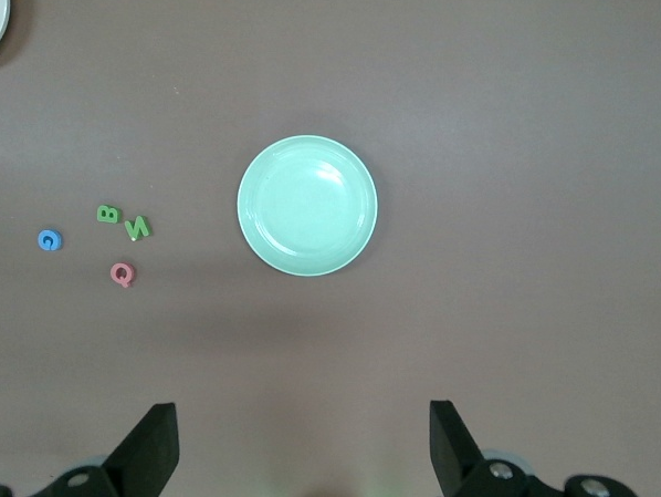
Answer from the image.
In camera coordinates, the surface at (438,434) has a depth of 13.5 cm.
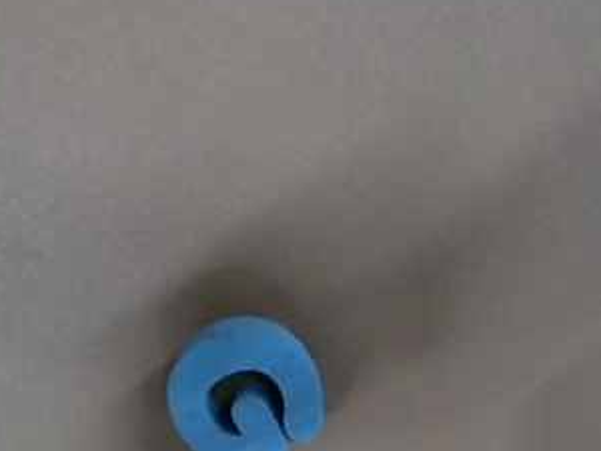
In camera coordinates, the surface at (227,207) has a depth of 16.2 cm.
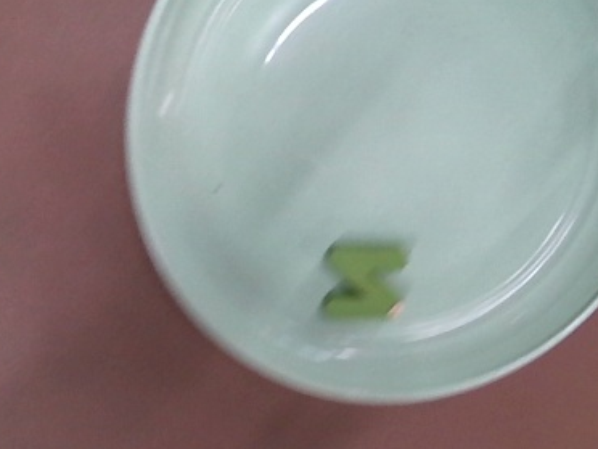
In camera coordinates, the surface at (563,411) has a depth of 28.4 cm.
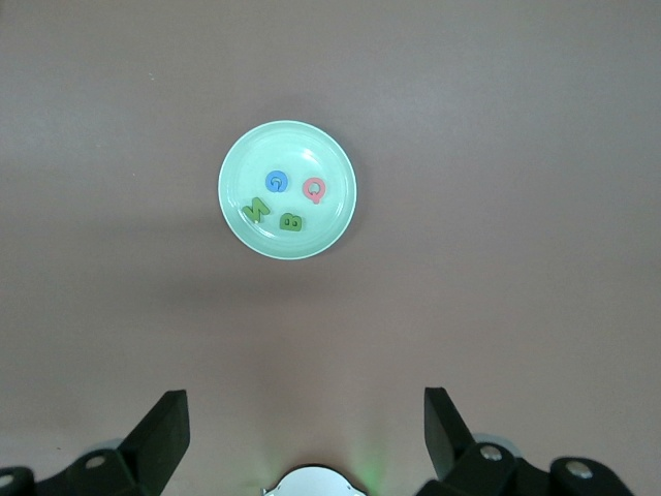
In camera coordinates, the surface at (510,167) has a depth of 57.9 cm.
